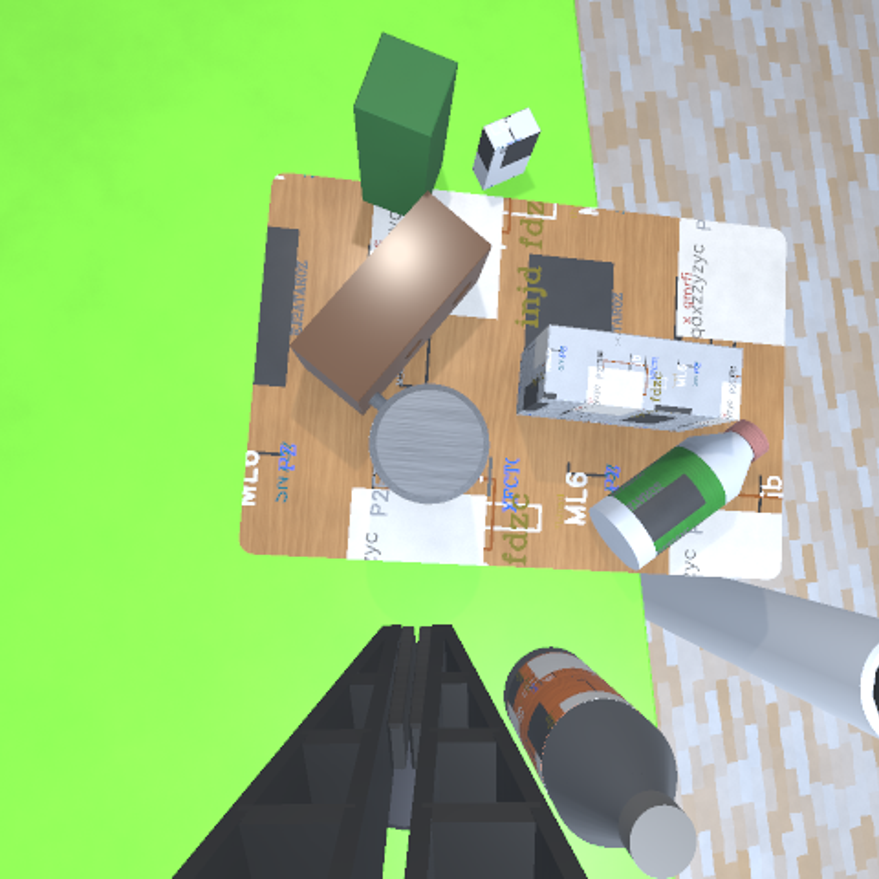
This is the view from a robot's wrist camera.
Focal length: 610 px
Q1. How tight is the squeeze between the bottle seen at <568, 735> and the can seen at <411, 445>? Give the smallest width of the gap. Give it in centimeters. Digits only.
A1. 13.2

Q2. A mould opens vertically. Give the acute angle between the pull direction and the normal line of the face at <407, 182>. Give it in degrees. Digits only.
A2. 90

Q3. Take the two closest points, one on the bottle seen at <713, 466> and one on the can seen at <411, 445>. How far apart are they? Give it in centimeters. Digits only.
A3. 9.4

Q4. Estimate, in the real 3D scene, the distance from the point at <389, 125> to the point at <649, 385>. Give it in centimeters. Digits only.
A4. 22.0

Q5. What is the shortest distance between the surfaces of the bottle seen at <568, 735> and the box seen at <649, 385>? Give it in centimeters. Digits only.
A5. 16.9

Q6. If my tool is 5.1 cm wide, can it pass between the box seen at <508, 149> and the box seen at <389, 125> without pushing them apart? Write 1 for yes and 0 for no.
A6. 0

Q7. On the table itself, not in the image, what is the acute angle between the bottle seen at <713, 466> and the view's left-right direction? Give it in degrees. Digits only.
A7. 34

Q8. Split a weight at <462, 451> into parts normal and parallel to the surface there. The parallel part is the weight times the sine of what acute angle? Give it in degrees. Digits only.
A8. 0

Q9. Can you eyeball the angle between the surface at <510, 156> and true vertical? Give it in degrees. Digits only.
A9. 0

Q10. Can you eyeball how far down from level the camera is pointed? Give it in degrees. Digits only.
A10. 84

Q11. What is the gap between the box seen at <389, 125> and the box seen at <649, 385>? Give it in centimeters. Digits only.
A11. 12.5

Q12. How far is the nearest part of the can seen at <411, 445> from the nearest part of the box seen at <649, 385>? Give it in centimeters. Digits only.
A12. 4.5

